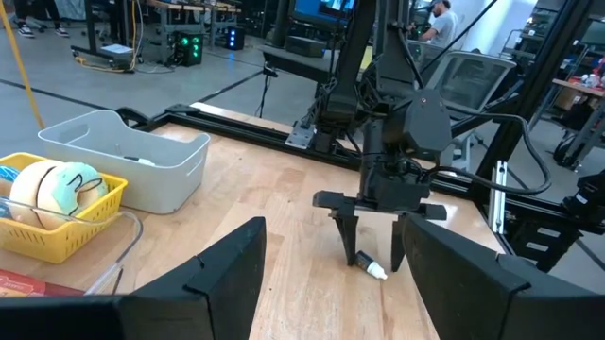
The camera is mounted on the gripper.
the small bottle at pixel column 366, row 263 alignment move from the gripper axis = right 0.072 m, down 0.203 m
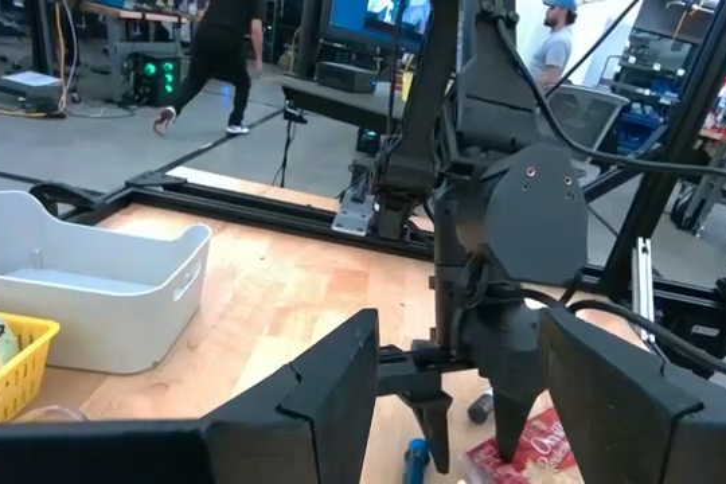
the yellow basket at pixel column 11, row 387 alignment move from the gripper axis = left 0.265 m, down 0.120 m
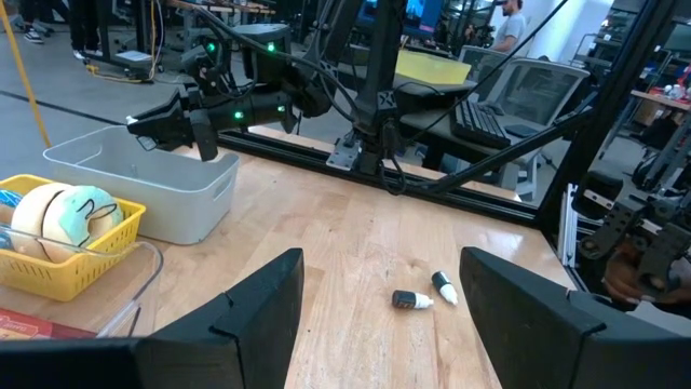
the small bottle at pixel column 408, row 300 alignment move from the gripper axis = right 0.060 m, down 0.199 m
